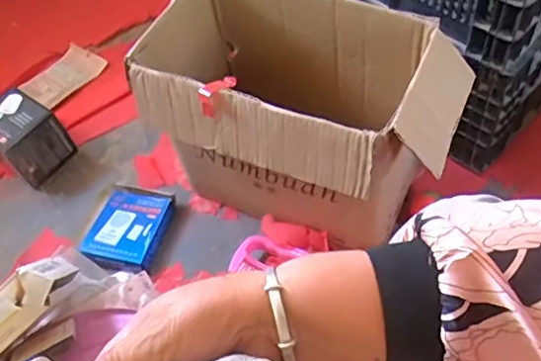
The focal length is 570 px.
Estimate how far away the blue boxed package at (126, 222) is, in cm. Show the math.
Edge pixels: (147, 189), (107, 267)
Actual size ≈ 14.9 cm
Apparent size = sqrt((147 - 107)^2 + (267 - 189)^2) = 88 px
Distance from the camera = focal length * actual size / apparent size = 570 * 14.9 / 88 = 96.5 cm
